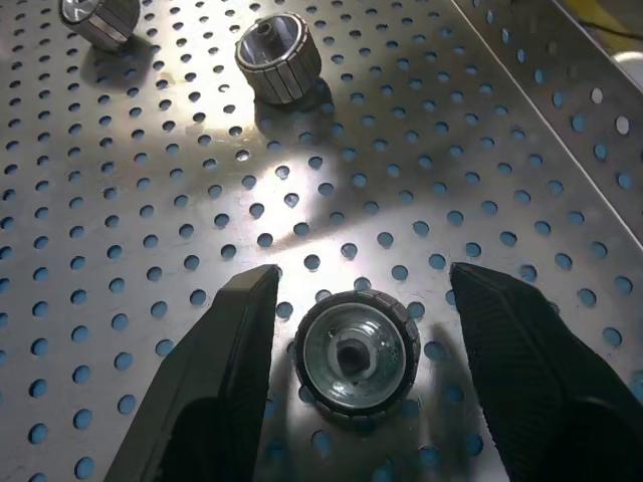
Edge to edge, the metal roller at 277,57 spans 0.033 m.
